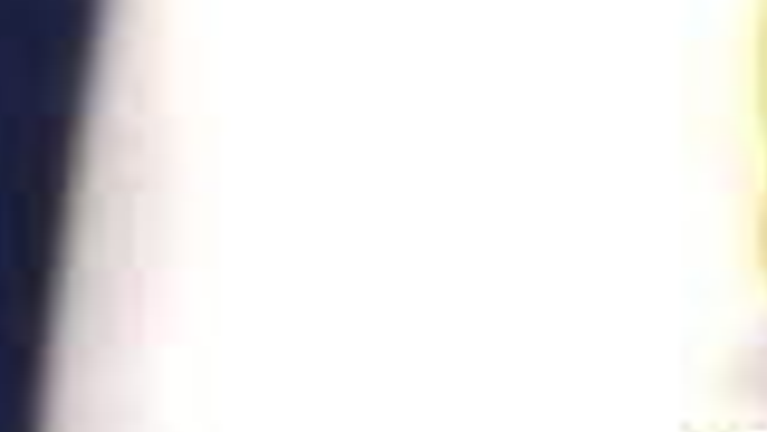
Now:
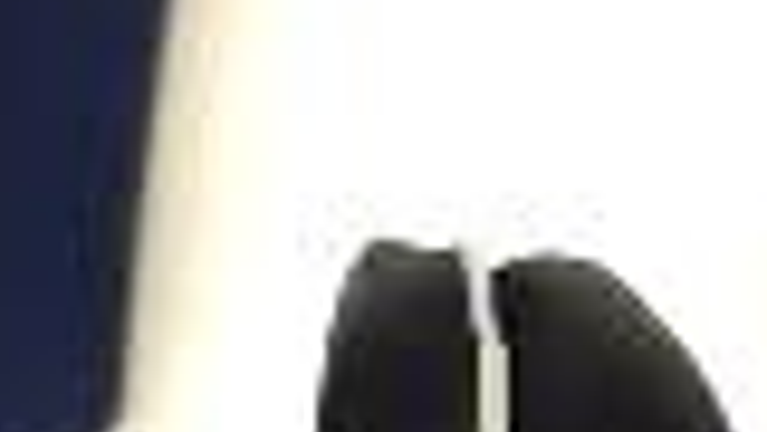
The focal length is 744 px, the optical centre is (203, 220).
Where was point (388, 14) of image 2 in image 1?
out of view
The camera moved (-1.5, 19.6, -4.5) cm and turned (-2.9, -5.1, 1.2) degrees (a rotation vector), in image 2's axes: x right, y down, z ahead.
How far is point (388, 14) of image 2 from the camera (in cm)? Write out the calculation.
Same point in image 1: out of view, so can't triangulate
Depth ≈ 17.9 cm
